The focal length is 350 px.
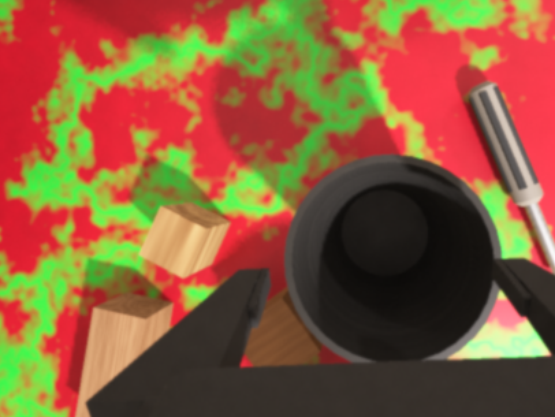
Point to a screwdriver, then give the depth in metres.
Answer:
(514, 164), 0.172 metres

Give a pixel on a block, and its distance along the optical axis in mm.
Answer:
[280, 335], 196 mm

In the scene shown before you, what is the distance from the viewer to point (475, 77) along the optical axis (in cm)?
18.9

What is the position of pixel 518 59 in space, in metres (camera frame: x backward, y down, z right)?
(-0.181, -0.087, 0.142)

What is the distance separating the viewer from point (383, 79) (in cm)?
20.4

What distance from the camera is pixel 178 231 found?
0.685ft

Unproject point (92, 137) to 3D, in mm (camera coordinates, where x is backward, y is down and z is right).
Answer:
(-259, -49, -120)

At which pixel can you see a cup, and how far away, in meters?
[393,260], 0.206 meters

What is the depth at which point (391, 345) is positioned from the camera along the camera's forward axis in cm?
14.4

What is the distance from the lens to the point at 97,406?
0.247 ft

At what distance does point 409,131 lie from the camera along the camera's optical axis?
20.2 centimetres

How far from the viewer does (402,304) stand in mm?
172

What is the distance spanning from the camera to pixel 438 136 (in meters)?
0.20
